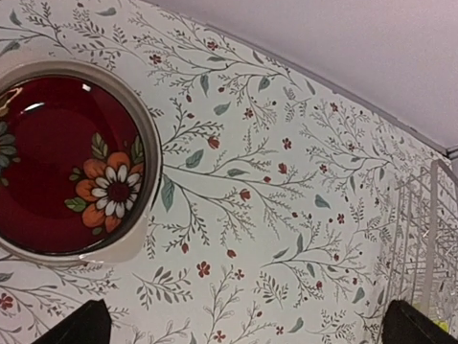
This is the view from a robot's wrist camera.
The dish rack seen at (430, 271) is out of line with the gripper, and to fix that it must be moved in the image to the left.
To sit at the horizontal centre of the frame, the red floral plate seen at (57, 166) should move right.
the depth move for the dish rack seen at (430, 271) to reach the red floral plate seen at (57, 166), relative to the camera, is closer
Along the image's vertical axis, the dish rack seen at (430, 271) is displaced from the red floral plate seen at (57, 166) in this direction: down.
